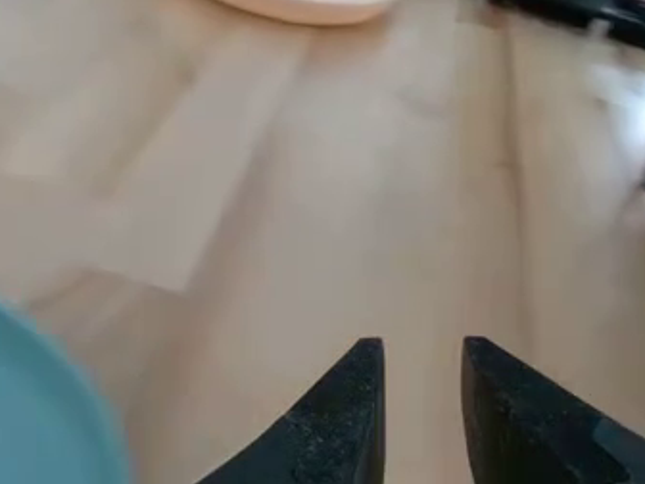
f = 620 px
Depth difference? the point at (x=427, y=104) vs. the point at (x=277, y=302). A rough figure will do. Write numbers in words.
=> Thirteen centimetres
I'd like the distance from the camera to the point at (x=486, y=442). A rough figure will do. Write numbers in words.
=> Nine centimetres
Determine the additional camera distance of the point at (x=471, y=75) over the point at (x=202, y=363). A rough figure will do. Write numbers in words.
=> Twenty centimetres
